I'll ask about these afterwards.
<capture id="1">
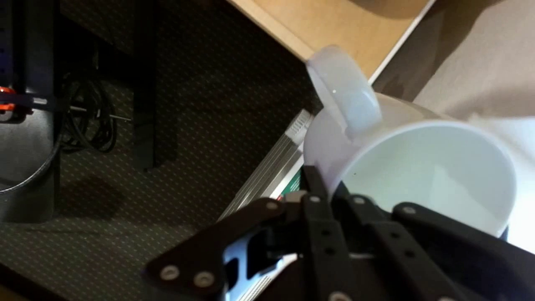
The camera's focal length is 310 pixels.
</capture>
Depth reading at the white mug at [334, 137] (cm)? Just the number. 16.5
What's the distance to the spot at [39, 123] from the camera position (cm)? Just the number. 41.0
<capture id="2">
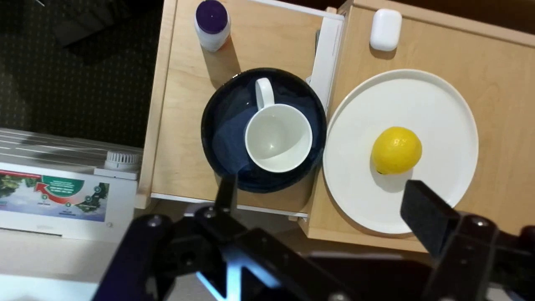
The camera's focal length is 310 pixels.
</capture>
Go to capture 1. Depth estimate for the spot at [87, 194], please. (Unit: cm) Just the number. 118.4
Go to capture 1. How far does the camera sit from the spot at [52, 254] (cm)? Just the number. 121.3
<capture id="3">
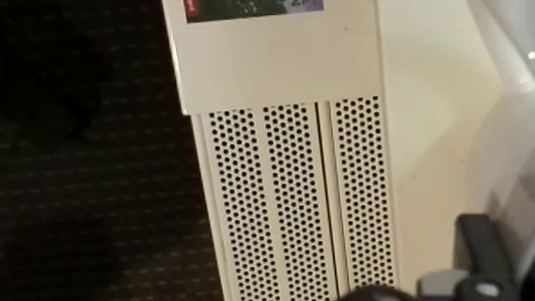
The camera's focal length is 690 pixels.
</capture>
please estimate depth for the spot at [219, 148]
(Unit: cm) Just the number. 43.1
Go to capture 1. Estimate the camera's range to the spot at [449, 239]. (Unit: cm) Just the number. 10.5
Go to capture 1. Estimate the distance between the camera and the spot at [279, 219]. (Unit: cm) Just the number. 11.8
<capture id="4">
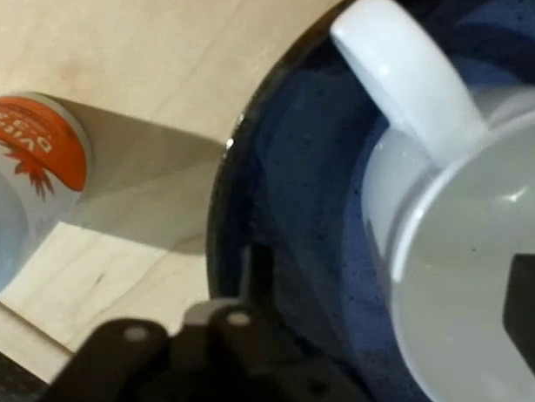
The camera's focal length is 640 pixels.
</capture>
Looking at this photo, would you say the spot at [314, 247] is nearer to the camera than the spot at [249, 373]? Nope.
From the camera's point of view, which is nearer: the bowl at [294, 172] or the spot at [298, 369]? spot at [298, 369]
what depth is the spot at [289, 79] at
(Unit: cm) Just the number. 19.5
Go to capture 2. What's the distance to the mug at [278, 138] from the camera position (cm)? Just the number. 47.4
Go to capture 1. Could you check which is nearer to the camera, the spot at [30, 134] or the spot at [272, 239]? spot at [272, 239]
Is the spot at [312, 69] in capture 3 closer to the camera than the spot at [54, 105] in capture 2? Yep.
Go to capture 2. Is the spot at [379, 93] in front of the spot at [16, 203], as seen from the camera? Yep.
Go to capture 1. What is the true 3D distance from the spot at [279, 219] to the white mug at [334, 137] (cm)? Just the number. 6.6
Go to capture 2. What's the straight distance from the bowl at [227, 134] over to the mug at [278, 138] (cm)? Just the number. 8.4
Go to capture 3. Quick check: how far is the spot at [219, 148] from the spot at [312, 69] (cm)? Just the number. 7.7
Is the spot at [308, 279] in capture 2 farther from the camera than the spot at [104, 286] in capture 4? Nope.
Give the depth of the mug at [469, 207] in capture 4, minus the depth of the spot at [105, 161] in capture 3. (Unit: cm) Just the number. -89.3
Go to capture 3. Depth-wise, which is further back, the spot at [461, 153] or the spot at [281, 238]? spot at [281, 238]
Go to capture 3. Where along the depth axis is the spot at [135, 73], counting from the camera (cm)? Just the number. 107.5
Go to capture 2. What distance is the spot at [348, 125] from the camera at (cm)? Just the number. 48.2
